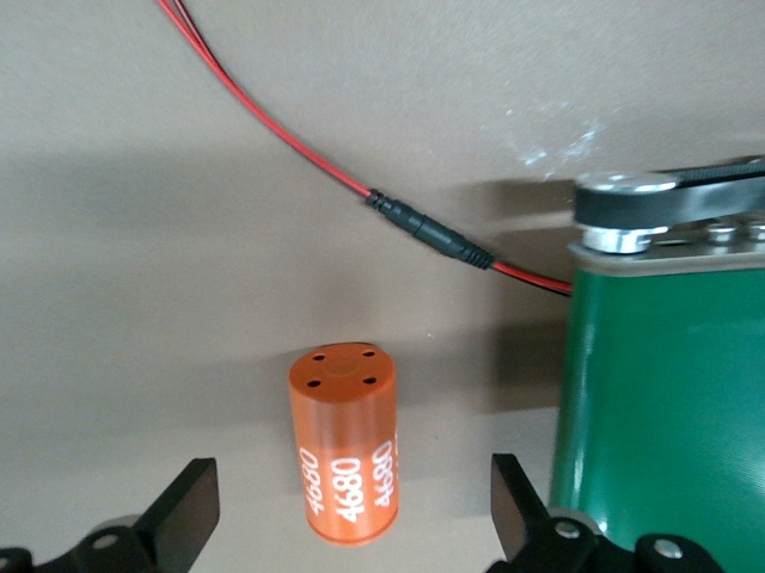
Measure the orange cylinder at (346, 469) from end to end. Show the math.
Real span ≈ 9.0 cm
Edges: (340, 344), (350, 545)
Span in pixels = √((350 − 340)² + (545 − 344)²) = 201 px
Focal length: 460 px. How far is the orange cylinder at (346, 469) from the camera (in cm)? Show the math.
Depth = focal length × real span / span in pixels = 460 × 9.0 / 201 = 20.6 cm
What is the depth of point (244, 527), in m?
0.253
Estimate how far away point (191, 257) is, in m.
0.194
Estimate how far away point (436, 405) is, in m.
0.233
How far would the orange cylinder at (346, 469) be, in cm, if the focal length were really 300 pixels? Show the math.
Depth = focal length × real span / span in pixels = 300 × 9.0 / 201 = 13.4 cm
